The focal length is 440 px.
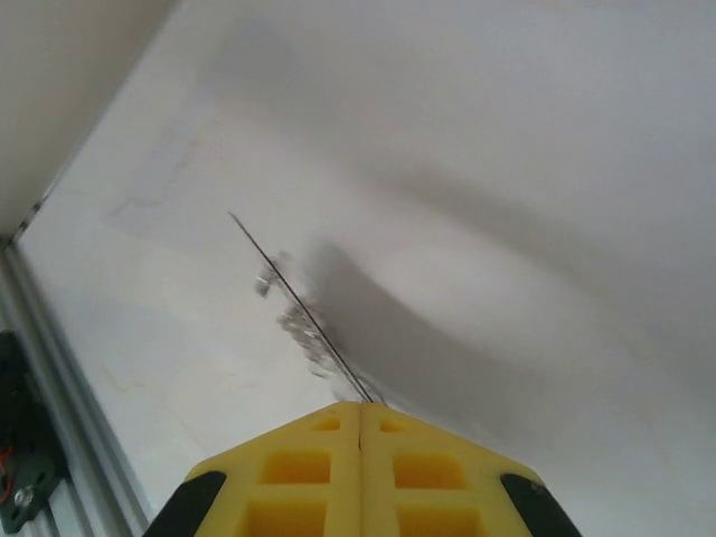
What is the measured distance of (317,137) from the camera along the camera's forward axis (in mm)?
327

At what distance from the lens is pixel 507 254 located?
230 mm

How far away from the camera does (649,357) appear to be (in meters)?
0.186

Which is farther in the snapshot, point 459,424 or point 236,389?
point 236,389

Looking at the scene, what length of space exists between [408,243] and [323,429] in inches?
7.50

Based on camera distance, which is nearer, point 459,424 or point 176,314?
point 459,424

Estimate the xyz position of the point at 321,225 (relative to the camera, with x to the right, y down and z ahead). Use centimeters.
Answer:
(-2.3, -2.9, 29.8)

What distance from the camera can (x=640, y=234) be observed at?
0.664 feet

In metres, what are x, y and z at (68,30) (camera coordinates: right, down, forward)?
(-0.357, -0.296, 0.541)

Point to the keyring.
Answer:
[297,300]

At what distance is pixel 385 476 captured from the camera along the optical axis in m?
0.064

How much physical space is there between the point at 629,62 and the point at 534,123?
55 mm

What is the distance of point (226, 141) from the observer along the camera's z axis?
381 millimetres

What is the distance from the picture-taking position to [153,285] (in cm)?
36.7

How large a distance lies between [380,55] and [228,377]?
25.4 cm

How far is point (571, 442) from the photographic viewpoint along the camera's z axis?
190 millimetres

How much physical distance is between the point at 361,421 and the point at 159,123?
0.454 meters

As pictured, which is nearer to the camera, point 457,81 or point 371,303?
point 371,303
